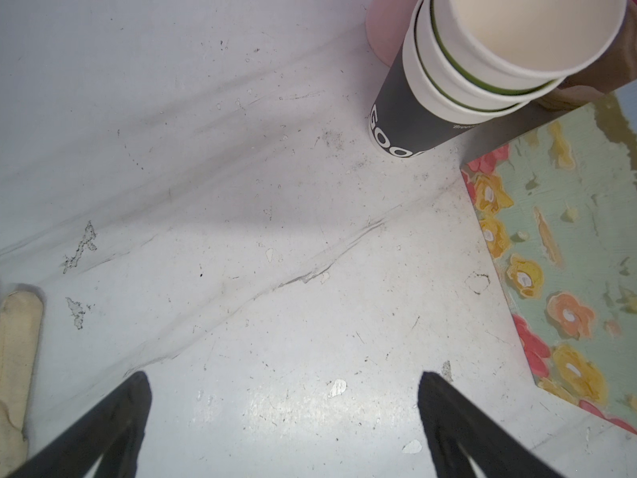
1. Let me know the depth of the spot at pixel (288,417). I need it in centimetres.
24.1 cm.
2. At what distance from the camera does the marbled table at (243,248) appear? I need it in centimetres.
24.5 cm.
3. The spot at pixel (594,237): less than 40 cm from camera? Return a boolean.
True
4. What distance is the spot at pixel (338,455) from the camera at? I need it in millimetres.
247 mm.
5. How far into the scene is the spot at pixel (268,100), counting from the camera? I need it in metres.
0.259 m.
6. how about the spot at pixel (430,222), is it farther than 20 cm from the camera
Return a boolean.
True
